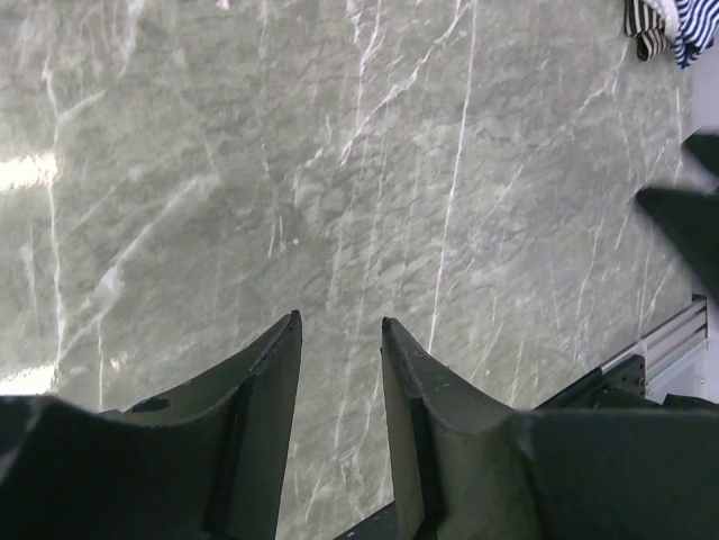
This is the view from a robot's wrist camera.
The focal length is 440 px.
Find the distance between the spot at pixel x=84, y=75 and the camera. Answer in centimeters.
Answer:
Approximately 24.3 cm.
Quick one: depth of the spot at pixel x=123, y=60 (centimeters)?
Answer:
Roughly 25.1 cm.
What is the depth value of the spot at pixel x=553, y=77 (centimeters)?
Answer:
The spot at pixel x=553, y=77 sits about 43.6 cm away.
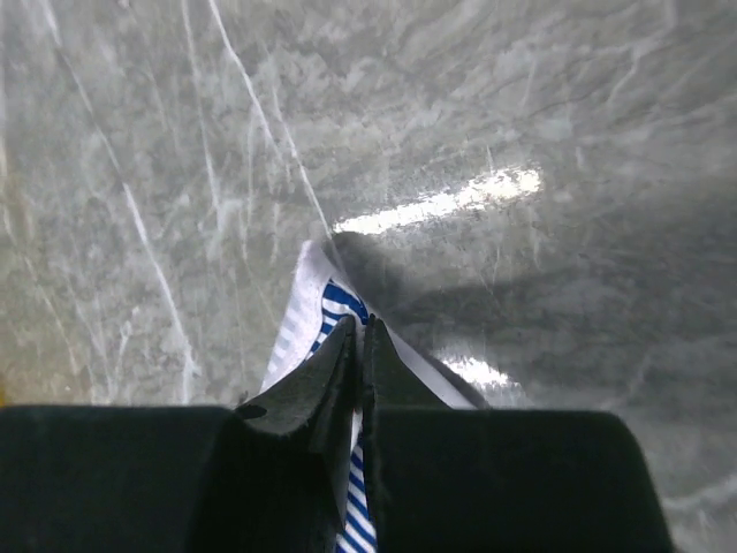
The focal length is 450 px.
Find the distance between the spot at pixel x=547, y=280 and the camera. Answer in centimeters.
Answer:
Approximately 13.6 cm.
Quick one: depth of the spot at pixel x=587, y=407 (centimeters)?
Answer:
Roughly 13.8 cm.
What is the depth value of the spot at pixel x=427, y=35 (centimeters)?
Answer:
The spot at pixel x=427, y=35 sits about 13.7 cm away.
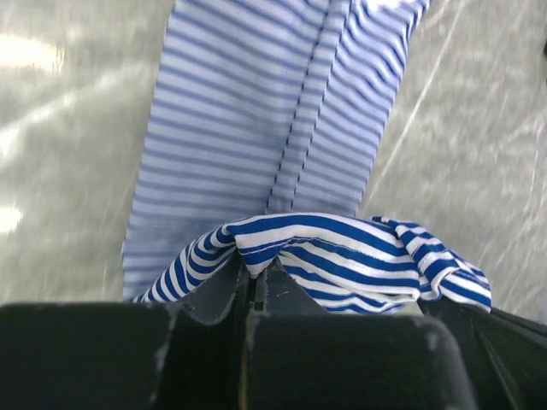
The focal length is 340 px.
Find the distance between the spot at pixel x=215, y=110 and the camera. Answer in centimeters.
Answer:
Approximately 21.2 cm.
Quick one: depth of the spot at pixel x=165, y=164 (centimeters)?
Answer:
Roughly 20.9 cm.
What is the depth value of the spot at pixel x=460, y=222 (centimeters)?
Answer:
The spot at pixel x=460, y=222 sits about 38.3 cm away.
